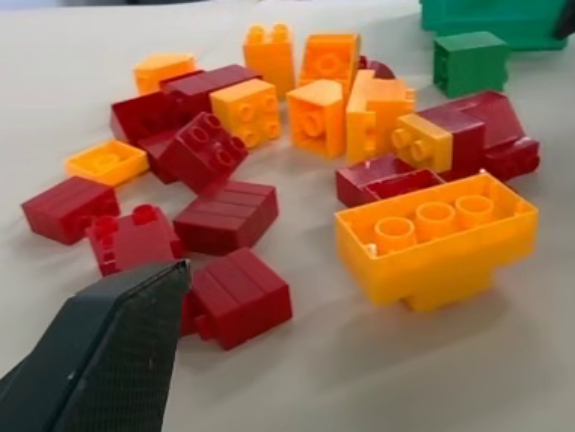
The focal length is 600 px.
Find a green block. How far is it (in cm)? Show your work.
Pixel: (468, 59)
Edges: (435, 64), (504, 64)
Size in pixels = 504 − 435 = 69 px
Real size ≈ 4.5 cm
Distance from the camera = focal length × real size / size in pixels = 600 × 4.5 / 69 = 39.1 cm
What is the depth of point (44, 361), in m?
0.066
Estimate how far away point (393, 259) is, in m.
0.190
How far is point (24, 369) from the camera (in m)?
0.065
